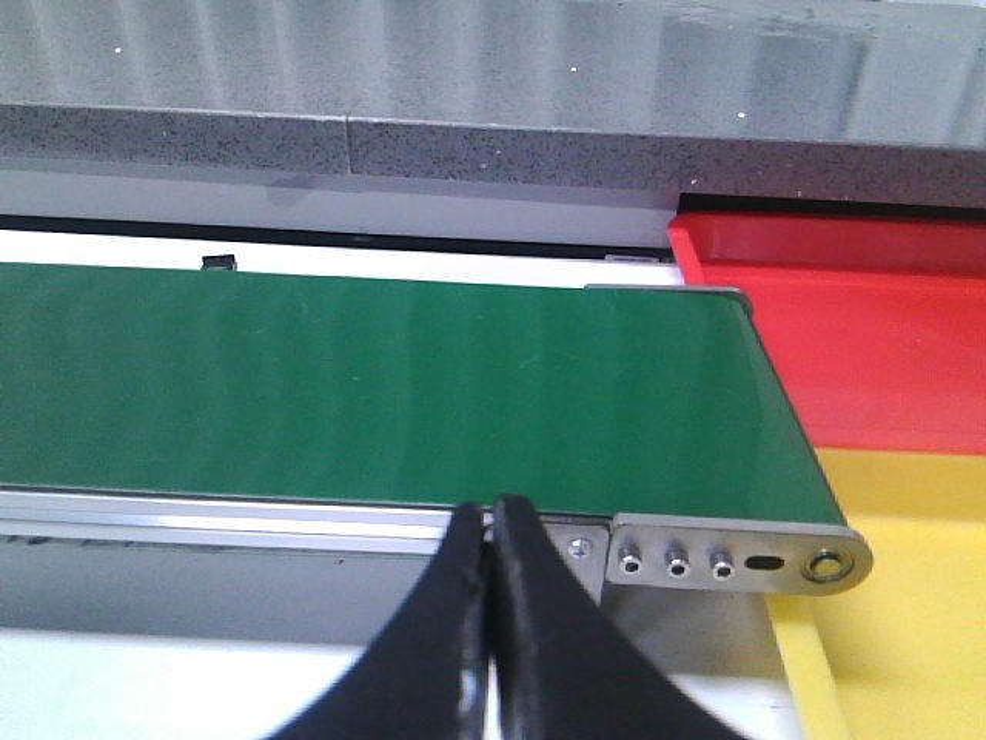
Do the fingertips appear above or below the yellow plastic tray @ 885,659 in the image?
above
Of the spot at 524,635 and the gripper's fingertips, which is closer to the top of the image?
the gripper's fingertips
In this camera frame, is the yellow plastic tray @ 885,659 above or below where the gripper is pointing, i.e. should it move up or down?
down
